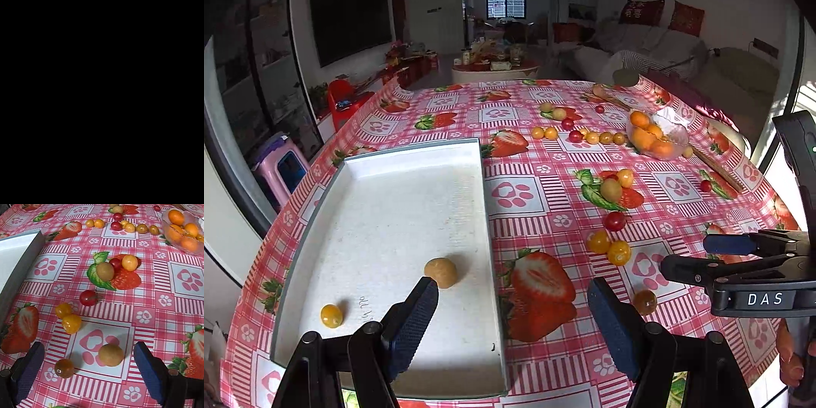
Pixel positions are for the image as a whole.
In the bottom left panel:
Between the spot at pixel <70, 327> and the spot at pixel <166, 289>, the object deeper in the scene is the spot at pixel <166, 289>.
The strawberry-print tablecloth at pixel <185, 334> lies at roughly 15.7 centimeters from the camera.
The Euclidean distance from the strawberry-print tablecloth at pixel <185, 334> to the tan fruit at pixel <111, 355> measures 10.0 centimeters.
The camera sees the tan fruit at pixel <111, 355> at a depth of 13.6 centimeters.
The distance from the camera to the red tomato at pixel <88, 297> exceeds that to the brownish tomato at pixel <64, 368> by 4.0 centimeters.
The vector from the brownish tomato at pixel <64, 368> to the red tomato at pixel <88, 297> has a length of 8.9 centimeters.
